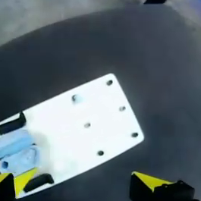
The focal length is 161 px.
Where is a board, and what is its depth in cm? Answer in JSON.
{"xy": [74, 125], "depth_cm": 31.0}
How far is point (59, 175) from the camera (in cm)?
29.6
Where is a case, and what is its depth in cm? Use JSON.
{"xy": [14, 151], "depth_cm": 15.0}
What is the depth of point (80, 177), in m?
0.302
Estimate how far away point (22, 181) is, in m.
0.153
